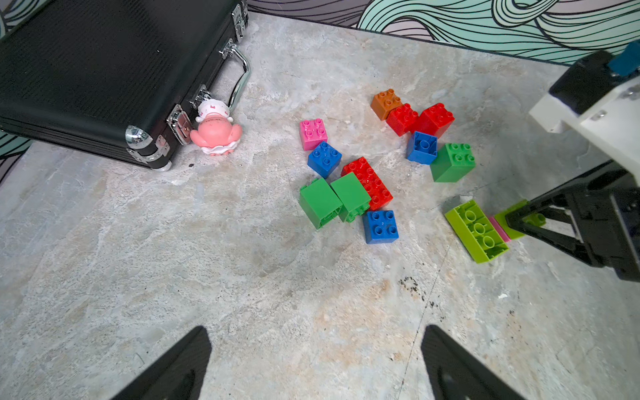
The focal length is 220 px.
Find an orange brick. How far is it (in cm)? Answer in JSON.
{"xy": [385, 103], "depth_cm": 32.4}
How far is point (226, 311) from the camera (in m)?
0.225
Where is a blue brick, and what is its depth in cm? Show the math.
Location: (381, 229)
Edges: (364, 229), (395, 224)
Size in pixels = √((395 - 364)² + (229 - 224)²) = 31 px
Real size ≈ 3.5 cm
Depth = focal length · real size / size in pixels = 220 · 3.5 / 31 = 24.8 cm
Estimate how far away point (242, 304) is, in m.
0.229
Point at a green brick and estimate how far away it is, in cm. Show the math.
Location: (483, 242)
Edges: (462, 241), (490, 222)
Size in pixels = √((490 - 462)² + (241 - 222)²) = 34 px
Real size ≈ 4.0 cm
Depth = focal length · real size / size in pixels = 220 · 4.0 / 34 = 25.9 cm
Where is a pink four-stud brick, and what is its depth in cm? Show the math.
Location: (312, 128)
Edges: (309, 120), (316, 146)
Size in pixels = √((316 - 309)² + (146 - 120)²) = 27 px
Real size ≈ 3.5 cm
Depth = focal length · real size / size in pixels = 220 · 3.5 / 27 = 28.5 cm
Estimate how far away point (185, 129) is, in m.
0.268
